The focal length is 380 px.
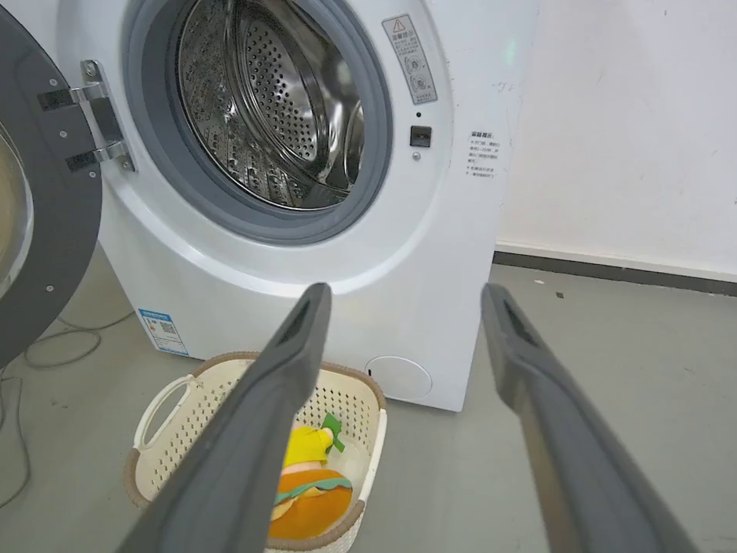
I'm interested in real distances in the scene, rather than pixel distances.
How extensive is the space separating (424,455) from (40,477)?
0.604m

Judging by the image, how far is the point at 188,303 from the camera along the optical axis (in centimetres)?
65.5

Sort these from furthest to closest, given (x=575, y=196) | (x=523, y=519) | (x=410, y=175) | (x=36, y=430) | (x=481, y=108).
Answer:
(x=575, y=196)
(x=36, y=430)
(x=523, y=519)
(x=410, y=175)
(x=481, y=108)

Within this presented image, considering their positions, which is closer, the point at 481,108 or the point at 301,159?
the point at 481,108

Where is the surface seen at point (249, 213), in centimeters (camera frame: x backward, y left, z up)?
(-55.7, 17.0, 9.0)

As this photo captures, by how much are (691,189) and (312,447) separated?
3.063 ft

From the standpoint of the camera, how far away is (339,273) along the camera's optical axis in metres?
0.542

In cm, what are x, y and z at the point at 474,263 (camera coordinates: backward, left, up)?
(-45.2, -12.9, 1.7)

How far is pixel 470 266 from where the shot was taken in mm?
456

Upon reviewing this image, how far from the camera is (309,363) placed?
0.285ft

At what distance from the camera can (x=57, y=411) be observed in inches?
27.89

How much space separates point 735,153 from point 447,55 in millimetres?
785

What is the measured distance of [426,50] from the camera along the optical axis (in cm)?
35.3

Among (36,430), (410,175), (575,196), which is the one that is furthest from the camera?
(575,196)

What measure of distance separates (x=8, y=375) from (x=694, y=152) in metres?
1.475

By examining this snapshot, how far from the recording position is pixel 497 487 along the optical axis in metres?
0.558

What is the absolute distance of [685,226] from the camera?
32.06 inches

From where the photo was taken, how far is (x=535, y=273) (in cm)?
98.3

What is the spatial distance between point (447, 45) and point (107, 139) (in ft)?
1.463

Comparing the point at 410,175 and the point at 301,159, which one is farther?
the point at 301,159

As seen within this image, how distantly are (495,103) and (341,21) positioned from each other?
0.167m

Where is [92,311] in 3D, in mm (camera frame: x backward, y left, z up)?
(-935, 656, -83)

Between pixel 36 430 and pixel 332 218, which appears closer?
pixel 332 218
